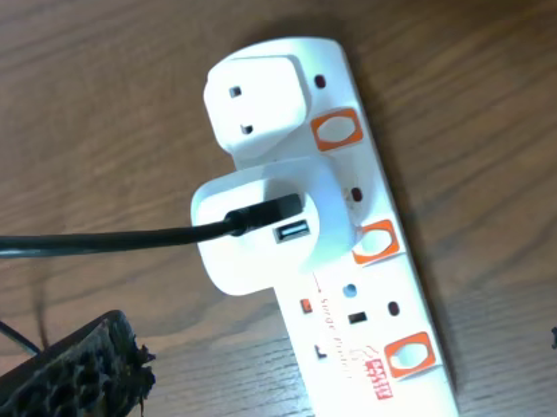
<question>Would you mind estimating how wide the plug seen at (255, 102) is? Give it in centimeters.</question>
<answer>4.8</answer>
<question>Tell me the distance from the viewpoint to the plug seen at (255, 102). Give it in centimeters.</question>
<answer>20.3</answer>
